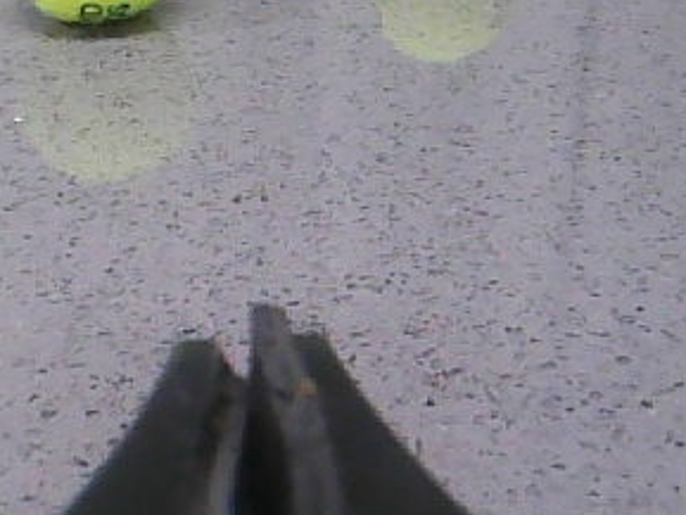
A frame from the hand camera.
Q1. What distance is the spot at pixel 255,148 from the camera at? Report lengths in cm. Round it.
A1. 33 cm.

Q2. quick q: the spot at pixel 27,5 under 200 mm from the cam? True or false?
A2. False.

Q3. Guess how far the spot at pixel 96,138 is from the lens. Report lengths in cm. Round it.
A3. 34 cm.

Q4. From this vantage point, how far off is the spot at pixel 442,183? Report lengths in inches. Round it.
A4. 12 in.

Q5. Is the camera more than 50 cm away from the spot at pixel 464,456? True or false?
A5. False.

